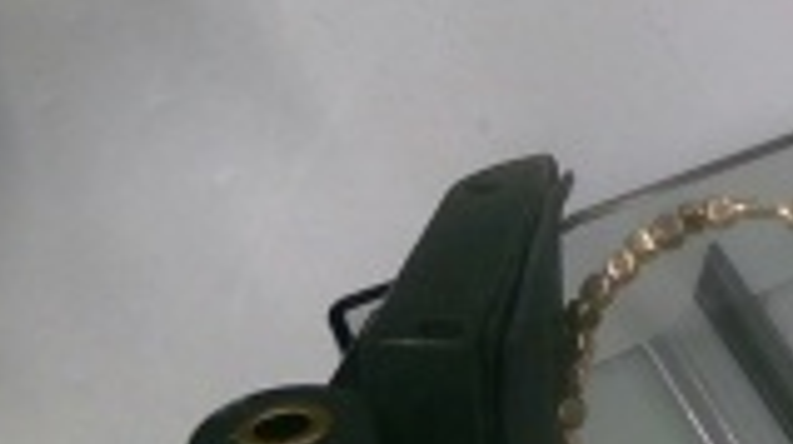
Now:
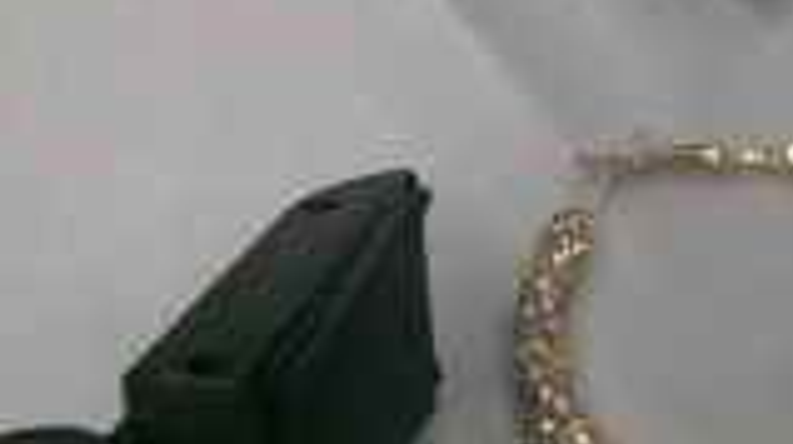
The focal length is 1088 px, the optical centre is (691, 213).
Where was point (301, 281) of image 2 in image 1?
on the gripper
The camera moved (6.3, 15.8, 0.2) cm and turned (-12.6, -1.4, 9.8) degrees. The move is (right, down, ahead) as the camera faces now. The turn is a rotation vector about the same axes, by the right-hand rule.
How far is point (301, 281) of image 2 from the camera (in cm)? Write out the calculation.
Same point in image 1: it moves with the camera, so can't triangulate
Depth by eye ≈ 7.3 cm
